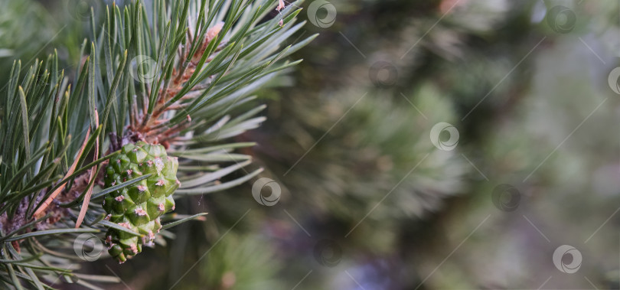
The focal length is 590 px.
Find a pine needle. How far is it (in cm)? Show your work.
Pixel: (92, 177)
Endpoints: (76, 227), (98, 112)
Span in the image = sqrt((98 - 76)^2 + (227 - 112)^2) = 117 px
Actual span: about 3.7 cm
Distance from the camera = focal length * actual span / span in the image = 590 * 3.7 / 117 = 18.7 cm
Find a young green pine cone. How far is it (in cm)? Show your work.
Pixel: (138, 196)
Endpoints: (122, 262), (151, 144)
Span in the image = sqrt((151 - 122)^2 + (262 - 144)^2) = 122 px
Actual span: about 4.0 cm
Distance from the camera = focal length * actual span / span in the image = 590 * 4.0 / 122 = 19.3 cm
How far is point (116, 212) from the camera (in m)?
0.192
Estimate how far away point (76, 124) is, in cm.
22.3
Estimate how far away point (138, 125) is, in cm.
21.8
